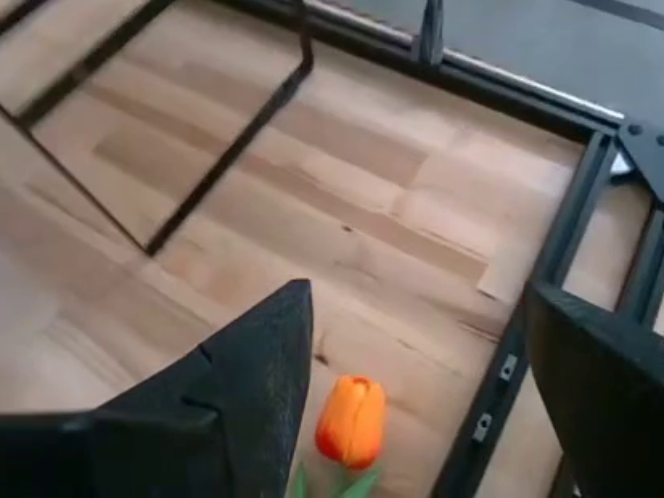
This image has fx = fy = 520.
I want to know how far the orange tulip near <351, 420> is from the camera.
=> That's 0.267 meters.
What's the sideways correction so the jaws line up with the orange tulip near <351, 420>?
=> 0.025 meters left.
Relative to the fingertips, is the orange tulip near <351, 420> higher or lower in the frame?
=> The orange tulip near <351, 420> is lower in the frame.
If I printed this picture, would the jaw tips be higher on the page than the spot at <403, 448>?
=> Yes.
